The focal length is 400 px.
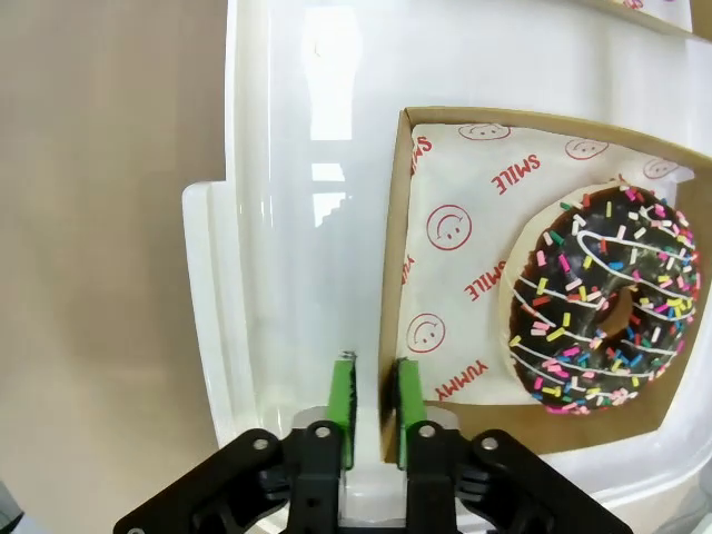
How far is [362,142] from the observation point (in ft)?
0.468

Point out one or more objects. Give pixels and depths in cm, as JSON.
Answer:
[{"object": "brown cardboard box", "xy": [395, 223], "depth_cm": 14.7}]

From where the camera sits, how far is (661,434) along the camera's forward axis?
19.1cm

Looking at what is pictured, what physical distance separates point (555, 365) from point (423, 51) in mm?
124

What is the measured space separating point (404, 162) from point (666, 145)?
0.104 meters

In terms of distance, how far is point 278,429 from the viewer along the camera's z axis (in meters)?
0.176

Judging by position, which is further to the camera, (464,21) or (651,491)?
(651,491)

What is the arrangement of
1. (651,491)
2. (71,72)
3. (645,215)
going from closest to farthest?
(645,215) < (71,72) < (651,491)

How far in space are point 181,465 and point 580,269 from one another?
22.2cm

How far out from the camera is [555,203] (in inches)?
5.44

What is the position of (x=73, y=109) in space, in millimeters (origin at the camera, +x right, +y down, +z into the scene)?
(-129, -77, 142)

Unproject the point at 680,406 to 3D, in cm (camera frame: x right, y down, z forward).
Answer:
(20.2, 8.1, 18.6)

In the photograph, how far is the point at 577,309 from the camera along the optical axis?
12.3 cm

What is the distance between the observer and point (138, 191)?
154 mm

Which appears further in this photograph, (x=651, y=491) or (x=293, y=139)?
(x=651, y=491)

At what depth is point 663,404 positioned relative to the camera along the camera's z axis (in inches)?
5.94

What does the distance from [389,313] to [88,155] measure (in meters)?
0.150

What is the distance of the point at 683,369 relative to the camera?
0.468 ft
